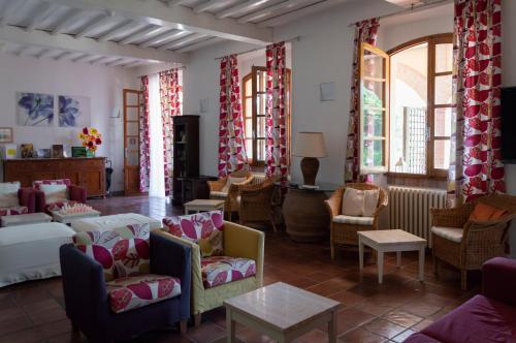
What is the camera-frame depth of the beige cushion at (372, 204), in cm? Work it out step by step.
Edge pixels: (371, 189), (370, 216)
Physical span across the view ≈ 31.6 cm
Span in pixels = √((371 - 370)² + (216 - 189)²) = 27 px
Focal length ≈ 430 px
Depth = focal length · physical span / span in pixels = 430 · 31.6 / 27 = 503.3 cm
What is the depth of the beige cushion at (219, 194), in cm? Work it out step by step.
Edge pixels: (209, 193), (227, 194)
Physical span across the view ≈ 28.4 cm
Span in pixels = √((227 - 209)² + (194 - 193)²) = 18 px
Depth = focal length · physical span / span in pixels = 430 · 28.4 / 18 = 678.4 cm
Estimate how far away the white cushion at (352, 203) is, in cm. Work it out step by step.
Edge pixels: (352, 187), (352, 216)
Physical span across the view ≈ 33.5 cm
Span in pixels = 216 - 187 = 29 px
Depth = focal length · physical span / span in pixels = 430 · 33.5 / 29 = 496.7 cm
